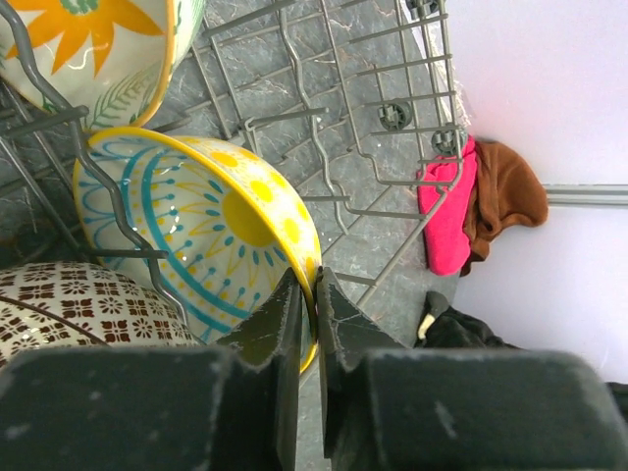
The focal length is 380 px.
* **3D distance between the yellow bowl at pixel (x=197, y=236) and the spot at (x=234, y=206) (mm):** 27
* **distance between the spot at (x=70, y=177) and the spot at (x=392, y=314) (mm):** 395
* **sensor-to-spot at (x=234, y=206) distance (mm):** 184
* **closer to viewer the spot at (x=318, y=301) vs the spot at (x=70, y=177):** spot at (x=318, y=301)
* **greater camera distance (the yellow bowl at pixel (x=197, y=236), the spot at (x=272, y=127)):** spot at (x=272, y=127)
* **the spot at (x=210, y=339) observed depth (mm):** 189
